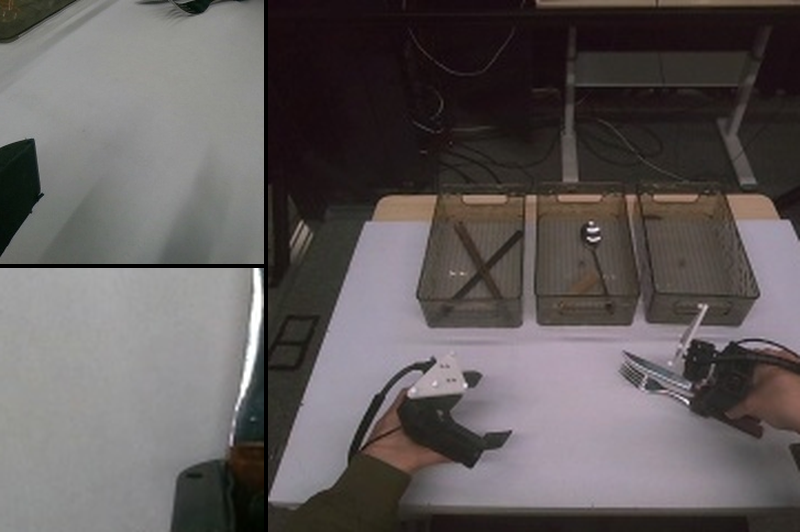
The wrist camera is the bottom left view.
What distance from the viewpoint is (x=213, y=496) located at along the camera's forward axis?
0.079 metres

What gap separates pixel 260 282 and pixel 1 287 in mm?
46

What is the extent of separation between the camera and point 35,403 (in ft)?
0.351

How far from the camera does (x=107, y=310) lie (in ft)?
0.341

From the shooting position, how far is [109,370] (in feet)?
0.343

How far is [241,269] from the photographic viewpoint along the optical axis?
0.328 ft

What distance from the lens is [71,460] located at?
0.107 metres

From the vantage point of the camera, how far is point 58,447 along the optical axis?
10.7cm

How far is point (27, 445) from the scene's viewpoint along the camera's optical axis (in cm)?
10.8

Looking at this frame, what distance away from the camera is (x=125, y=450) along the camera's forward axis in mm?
105

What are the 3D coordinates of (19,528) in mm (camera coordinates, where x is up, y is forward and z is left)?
(-25, 109, 21)

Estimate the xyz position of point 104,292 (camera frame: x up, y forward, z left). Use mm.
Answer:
(19, 104, 4)

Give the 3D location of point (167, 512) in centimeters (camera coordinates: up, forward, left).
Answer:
(-2.1, 10.4, -0.7)
